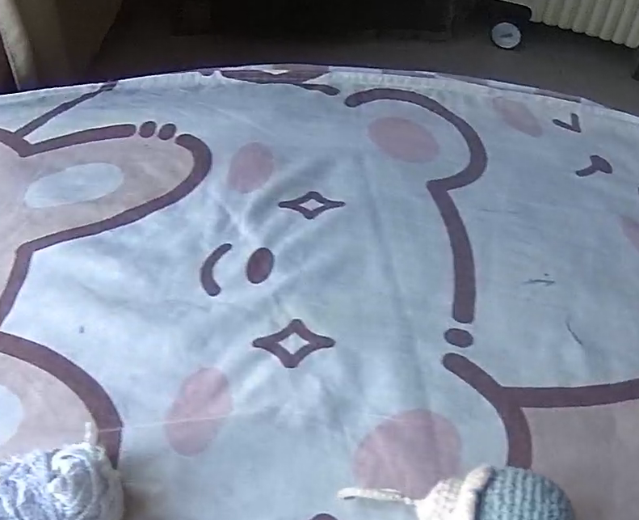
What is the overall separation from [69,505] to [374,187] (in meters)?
0.254

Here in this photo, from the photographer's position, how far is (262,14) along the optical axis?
82.0 centimetres

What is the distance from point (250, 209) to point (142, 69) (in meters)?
0.531

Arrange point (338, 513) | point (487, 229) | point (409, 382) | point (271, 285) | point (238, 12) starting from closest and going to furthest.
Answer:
point (338, 513) → point (409, 382) → point (271, 285) → point (487, 229) → point (238, 12)

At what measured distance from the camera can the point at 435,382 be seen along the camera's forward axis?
27.5 centimetres

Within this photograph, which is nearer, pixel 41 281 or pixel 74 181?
pixel 41 281

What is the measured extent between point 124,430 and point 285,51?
693 millimetres

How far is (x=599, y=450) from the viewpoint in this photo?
0.254m

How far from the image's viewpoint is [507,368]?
0.283 meters

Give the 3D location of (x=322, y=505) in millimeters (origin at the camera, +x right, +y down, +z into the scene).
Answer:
(1, 99, 231)

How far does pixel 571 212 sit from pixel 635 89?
69.1cm

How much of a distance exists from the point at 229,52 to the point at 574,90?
508 mm

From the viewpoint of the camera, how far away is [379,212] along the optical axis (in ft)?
1.159

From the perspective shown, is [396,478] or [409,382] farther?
[409,382]

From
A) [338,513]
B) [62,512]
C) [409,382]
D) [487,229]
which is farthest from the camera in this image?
[487,229]

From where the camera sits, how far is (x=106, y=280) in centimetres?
31.1

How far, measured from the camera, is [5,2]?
40.0 cm

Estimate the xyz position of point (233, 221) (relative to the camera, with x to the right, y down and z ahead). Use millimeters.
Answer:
(-49, -22, 343)

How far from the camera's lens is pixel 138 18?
0.887m

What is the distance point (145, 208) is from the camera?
0.351 m

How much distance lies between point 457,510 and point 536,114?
0.341 m

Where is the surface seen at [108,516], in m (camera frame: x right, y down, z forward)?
(-0.082, 0.094, 0.205)

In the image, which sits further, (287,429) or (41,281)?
(41,281)
